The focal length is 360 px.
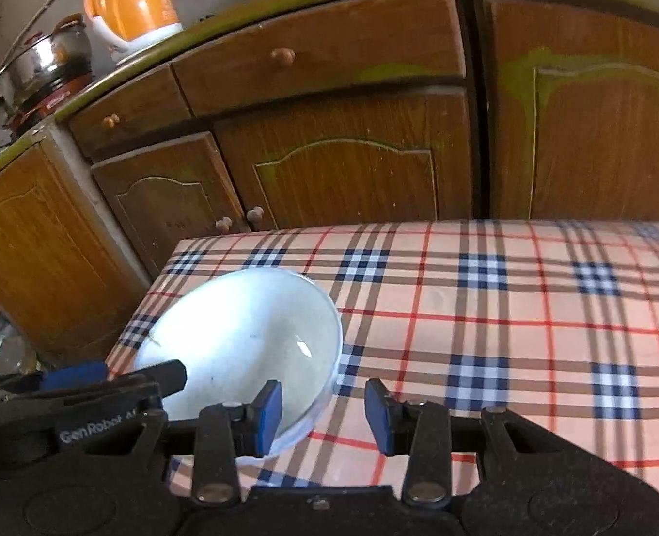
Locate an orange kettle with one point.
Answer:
(131,6)

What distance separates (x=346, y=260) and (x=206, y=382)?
170mm

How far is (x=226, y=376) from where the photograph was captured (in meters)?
0.19

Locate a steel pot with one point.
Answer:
(46, 64)

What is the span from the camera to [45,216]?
0.64m

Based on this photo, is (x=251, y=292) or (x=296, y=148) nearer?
(x=251, y=292)

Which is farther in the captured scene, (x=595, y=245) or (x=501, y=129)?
(x=501, y=129)

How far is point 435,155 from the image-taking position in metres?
0.43

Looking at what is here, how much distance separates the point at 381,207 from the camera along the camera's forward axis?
51.6 centimetres

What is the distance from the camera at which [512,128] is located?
363 mm

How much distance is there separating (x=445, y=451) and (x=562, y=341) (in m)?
0.19

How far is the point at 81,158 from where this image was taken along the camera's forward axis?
0.65m

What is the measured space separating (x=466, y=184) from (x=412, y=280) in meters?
0.23

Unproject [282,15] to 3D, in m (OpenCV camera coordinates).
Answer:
(-0.053, -0.300, 0.347)

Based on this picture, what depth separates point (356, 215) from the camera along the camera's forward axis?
539 mm

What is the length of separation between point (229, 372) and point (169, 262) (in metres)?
0.25

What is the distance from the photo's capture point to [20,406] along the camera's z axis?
3.68 inches

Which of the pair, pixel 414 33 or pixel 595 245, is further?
pixel 414 33

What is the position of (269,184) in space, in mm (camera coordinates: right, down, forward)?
(-93, -131, 548)
